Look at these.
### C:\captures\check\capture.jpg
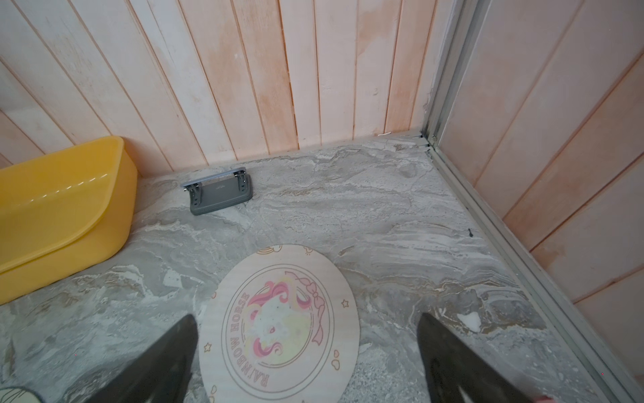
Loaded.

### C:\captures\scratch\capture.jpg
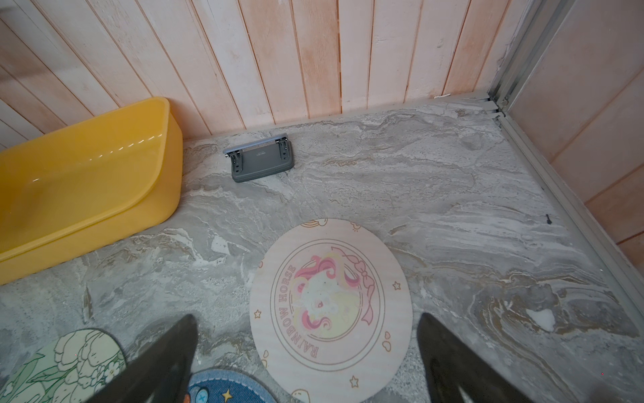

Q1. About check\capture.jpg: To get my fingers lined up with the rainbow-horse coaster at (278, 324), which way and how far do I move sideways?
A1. Left 0.04 m

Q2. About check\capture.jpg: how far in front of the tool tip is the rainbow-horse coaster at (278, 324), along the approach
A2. 0.11 m

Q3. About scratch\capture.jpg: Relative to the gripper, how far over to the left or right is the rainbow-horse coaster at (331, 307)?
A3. Right 0.02 m

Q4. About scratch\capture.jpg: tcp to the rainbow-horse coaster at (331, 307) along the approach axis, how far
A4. 0.11 m

